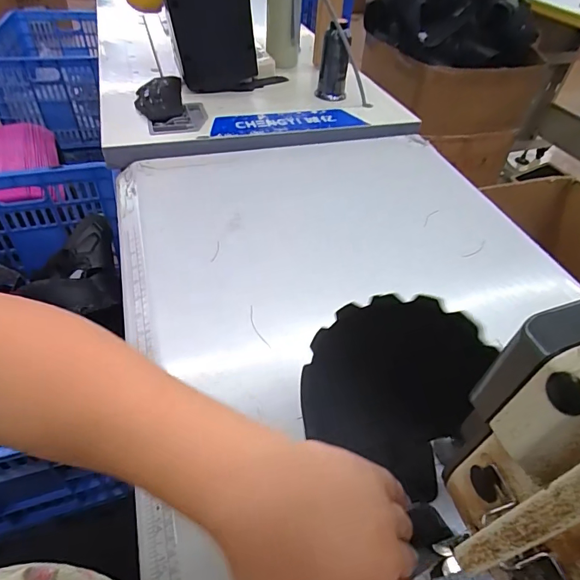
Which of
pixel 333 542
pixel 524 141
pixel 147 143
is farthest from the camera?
pixel 524 141

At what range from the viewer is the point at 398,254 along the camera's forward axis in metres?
0.552

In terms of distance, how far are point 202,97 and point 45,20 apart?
127.3cm

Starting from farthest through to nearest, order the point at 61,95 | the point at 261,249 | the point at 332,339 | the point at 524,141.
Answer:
1. the point at 524,141
2. the point at 61,95
3. the point at 261,249
4. the point at 332,339

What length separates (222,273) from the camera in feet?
1.608

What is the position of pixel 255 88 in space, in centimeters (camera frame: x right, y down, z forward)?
(-6.9, -40.0, 82.7)

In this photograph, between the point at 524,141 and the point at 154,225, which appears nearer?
the point at 154,225

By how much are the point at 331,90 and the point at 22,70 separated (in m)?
1.035

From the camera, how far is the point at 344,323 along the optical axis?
0.293m

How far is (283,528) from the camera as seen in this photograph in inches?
7.35

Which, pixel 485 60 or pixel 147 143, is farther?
pixel 485 60

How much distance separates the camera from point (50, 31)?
5.259 feet

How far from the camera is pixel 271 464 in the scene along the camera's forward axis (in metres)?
0.201

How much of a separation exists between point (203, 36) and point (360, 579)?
0.765 metres

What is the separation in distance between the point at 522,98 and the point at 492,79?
0.131 meters

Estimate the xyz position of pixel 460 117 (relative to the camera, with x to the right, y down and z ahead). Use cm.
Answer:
(63.0, -63.9, 153.3)

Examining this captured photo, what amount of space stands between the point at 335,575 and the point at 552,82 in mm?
2537

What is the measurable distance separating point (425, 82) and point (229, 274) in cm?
144.1

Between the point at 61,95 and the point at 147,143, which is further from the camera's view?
the point at 61,95

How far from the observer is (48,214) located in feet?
2.949

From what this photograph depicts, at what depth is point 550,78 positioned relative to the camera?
6.607ft

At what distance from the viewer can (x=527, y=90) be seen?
4.776 ft

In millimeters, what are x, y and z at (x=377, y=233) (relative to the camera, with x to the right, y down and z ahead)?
(117, -76, 556)
